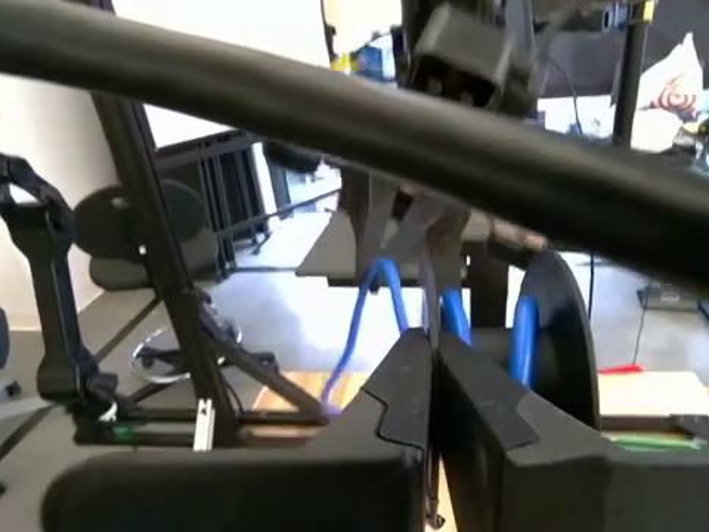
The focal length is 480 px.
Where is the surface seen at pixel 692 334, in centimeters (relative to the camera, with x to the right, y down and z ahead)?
(156.5, 31.8, 209.3)

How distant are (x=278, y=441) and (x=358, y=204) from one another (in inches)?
23.97

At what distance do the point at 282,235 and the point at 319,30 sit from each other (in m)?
1.42

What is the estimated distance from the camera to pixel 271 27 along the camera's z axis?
2.84 meters

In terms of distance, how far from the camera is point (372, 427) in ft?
0.20

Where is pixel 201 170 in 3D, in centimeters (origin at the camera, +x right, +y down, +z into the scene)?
(-90.8, -57.0, 290.6)

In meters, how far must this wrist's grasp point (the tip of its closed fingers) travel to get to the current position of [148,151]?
0.57

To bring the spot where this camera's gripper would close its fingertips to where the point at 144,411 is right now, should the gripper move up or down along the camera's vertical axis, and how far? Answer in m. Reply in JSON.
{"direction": "down", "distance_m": 0.241}

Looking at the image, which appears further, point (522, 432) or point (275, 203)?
point (275, 203)

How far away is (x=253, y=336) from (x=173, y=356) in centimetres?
47.4

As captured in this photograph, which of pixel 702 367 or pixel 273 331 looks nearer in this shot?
pixel 702 367

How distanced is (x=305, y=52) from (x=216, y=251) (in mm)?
1666

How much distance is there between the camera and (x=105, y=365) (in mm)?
2478

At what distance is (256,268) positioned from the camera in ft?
10.96

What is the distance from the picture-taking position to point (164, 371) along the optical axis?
7.180ft

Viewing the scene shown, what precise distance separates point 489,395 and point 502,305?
0.93 m

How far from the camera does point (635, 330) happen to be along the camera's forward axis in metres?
2.19

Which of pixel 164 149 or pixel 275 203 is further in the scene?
pixel 275 203

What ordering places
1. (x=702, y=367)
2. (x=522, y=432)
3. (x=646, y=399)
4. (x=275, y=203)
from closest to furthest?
(x=522, y=432) < (x=646, y=399) < (x=702, y=367) < (x=275, y=203)

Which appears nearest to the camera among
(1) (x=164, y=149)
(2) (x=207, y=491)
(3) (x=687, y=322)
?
(2) (x=207, y=491)

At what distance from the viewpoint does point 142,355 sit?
2.25 metres

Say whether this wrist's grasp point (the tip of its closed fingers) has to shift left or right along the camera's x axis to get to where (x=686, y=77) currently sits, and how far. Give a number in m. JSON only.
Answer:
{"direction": "right", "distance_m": 1.992}

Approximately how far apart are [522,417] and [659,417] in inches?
31.02

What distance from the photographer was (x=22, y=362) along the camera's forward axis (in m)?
2.43

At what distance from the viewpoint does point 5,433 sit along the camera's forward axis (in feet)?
6.71

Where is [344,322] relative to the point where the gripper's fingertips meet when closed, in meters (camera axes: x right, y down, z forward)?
(-0.065, 0.287, 2.468)

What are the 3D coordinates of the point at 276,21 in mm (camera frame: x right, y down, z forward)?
(-457, -1454, 2856)
